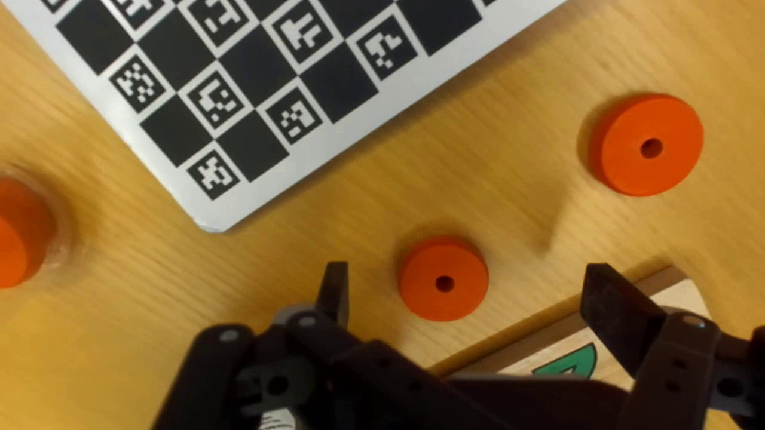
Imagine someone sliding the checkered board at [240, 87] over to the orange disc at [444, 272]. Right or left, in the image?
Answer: right
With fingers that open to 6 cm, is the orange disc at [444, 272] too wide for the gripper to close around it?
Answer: No
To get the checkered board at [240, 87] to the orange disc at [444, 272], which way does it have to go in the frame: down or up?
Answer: down
